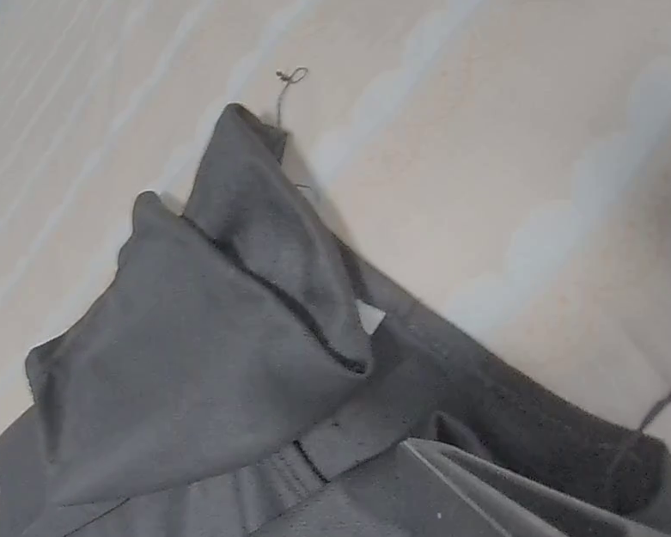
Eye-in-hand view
Compute the depth of the surface at (557, 301) in camera coordinates. The camera is separated from the surface at (557, 301) by 12.5 centimetres.
Does the camera see the surface at (570, 187) from a shorter distance than the surface at (174, 205)? Return a boolean. True
Tell me how far into the scene the surface at (108, 44) sits, measured from the camera. The camera is separated from the surface at (108, 44) by 29.4 centimetres.
How far is the surface at (548, 478) from me, looking through this camera? Along the camera's viewing axis, the surface at (548, 478) is 10.7 centimetres out.
